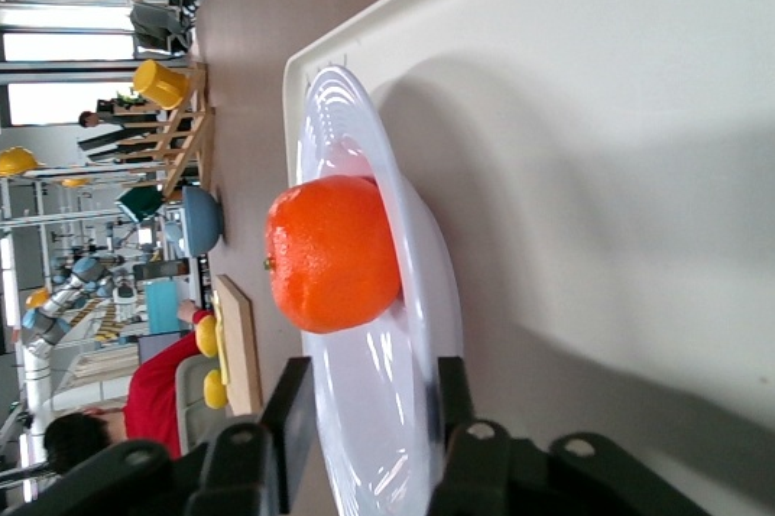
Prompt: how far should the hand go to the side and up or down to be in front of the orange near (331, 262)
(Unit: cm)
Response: Left by 1.8 cm and up by 2.4 cm

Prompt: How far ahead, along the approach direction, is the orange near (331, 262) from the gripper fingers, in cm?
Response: 4.9 cm

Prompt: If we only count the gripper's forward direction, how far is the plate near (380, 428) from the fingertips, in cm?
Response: 7.5 cm

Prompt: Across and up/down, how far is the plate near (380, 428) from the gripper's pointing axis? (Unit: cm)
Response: Left by 0.2 cm and down by 5.8 cm

